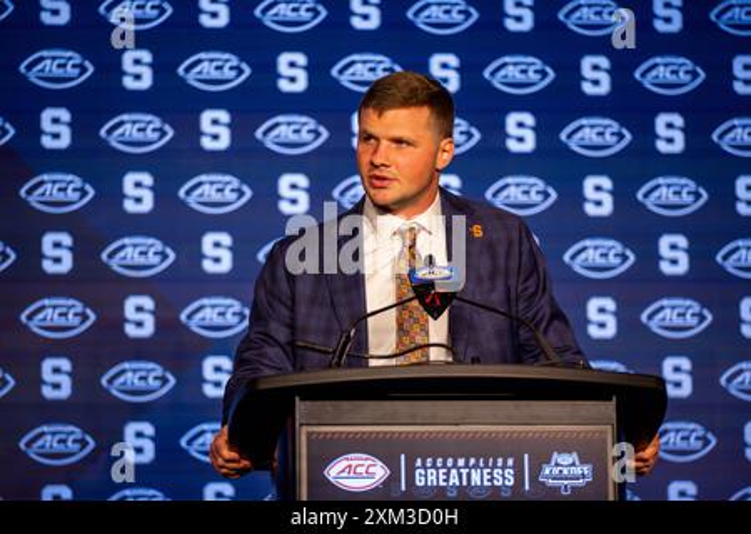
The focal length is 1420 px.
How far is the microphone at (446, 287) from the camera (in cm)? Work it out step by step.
Edges: (408, 251), (561, 363)
True span parallel to the image plane ≈ 43.4 cm
Apparent span = √((561 - 408)² + (363 - 251)²) = 190 px
Depth = focal length × true span / apparent span = 1420 × 43.4 / 190 = 324.4 cm
